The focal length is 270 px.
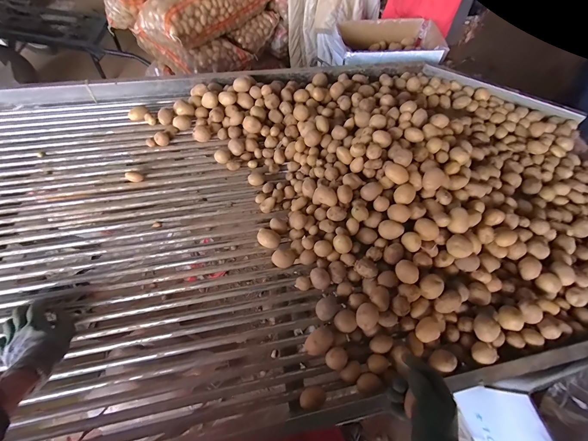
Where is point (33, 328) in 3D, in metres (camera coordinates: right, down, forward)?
(-0.464, 0.193, 0.482)

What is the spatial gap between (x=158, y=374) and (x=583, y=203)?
111.8 cm

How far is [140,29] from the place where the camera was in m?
1.41

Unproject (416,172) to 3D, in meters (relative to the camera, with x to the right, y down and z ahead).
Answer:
(0.284, -0.112, 0.630)

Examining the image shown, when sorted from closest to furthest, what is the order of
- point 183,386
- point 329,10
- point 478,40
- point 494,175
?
point 183,386
point 494,175
point 329,10
point 478,40

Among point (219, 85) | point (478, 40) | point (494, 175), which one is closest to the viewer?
point (494, 175)

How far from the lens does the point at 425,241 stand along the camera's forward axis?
590mm

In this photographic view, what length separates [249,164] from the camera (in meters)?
0.77

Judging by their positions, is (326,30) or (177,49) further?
(326,30)

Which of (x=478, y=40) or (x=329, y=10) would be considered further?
(x=478, y=40)

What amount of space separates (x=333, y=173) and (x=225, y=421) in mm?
566

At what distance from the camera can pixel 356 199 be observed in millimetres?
645

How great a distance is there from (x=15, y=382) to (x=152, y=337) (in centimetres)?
19.2

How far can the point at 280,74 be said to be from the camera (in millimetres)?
902

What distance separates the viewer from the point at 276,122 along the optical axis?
806 millimetres

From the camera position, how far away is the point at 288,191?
2.357 ft

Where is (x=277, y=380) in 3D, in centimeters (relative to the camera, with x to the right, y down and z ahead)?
(-3.1, 30.9, 52.3)

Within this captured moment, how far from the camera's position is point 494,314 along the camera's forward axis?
562 mm

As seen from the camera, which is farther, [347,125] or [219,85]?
[219,85]

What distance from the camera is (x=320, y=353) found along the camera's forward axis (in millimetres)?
532

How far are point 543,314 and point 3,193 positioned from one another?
1.30m

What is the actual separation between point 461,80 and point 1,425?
1405 mm

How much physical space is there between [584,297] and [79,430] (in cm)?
101.6
